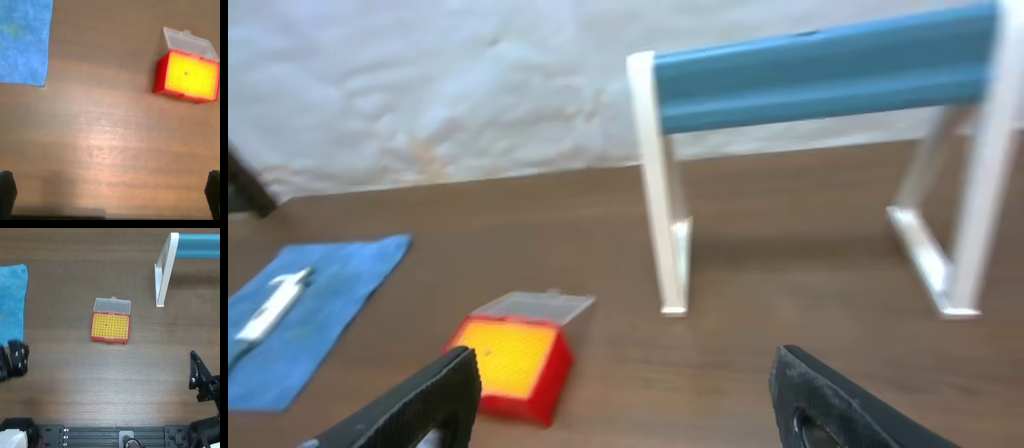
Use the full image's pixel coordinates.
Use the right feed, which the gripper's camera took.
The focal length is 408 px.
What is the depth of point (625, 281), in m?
0.538
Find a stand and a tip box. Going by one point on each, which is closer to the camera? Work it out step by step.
Stand: at (826, 74), depth ≈ 33.5 cm
Tip box: at (512, 355), depth ≈ 41.7 cm
Compare the depths: 33.5 < 41.7
Closer to the camera: stand
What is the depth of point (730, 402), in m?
0.388
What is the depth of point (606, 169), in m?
0.760
